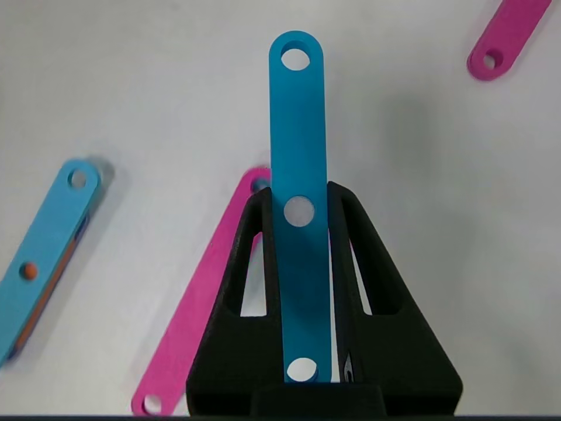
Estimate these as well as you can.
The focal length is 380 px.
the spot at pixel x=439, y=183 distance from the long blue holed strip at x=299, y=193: 88 millimetres.
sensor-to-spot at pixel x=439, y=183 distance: 183 millimetres.
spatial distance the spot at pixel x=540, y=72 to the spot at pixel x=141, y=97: 194 millimetres.
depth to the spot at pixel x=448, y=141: 184 millimetres.
